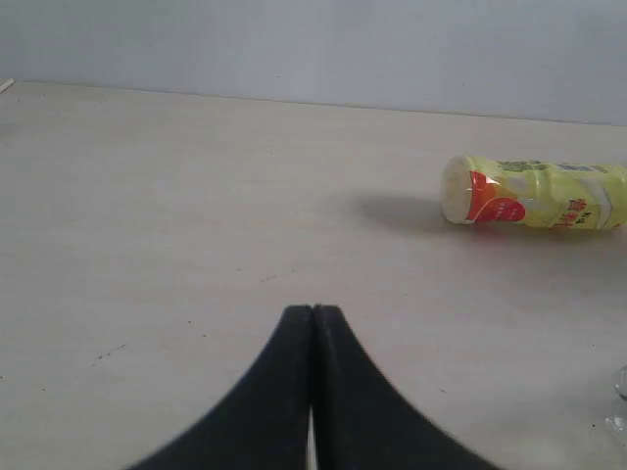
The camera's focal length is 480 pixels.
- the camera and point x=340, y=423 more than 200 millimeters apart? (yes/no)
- No.
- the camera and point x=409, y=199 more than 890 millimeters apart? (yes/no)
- No.
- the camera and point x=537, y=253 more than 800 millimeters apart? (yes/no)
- No.
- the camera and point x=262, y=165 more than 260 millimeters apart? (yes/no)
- Yes.
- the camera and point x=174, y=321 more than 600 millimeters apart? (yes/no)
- No.
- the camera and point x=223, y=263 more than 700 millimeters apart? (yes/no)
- No.
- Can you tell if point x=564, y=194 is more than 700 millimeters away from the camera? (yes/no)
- No.
